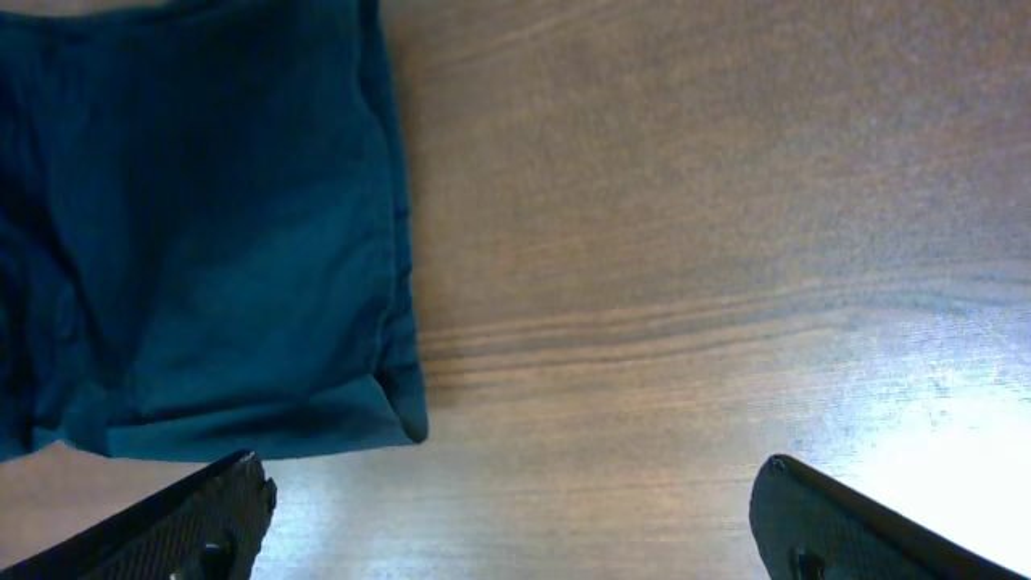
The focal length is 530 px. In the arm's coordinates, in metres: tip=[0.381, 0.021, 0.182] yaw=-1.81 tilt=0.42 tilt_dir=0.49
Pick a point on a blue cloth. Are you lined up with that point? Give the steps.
Blue cloth: at (210, 321)
Spot straight below the gripper: (616, 311)
Error right in the picture ~ -0.270 m
Error up in the picture ~ -0.021 m
Picture right, in the arm's axes = (cos(yaw), sin(yaw)) = (cos(-1.81), sin(-1.81)) = (-0.237, -0.972)
Picture up, in the arm's axes = (-sin(yaw), cos(yaw)) = (0.972, -0.237)
Move = error right * picture right + error up * picture up = -0.270 * (-0.237, -0.972) + (-0.021) * (0.972, -0.237) = (0.044, 0.267) m
New position = tip + move = (0.381, 0.021) + (0.044, 0.267) = (0.425, 0.288) m
Length of the move = sqrt(0.044**2 + 0.267**2) = 0.271 m
Lined up (within 0.02 m)? 0.271 >= 0.02, so no
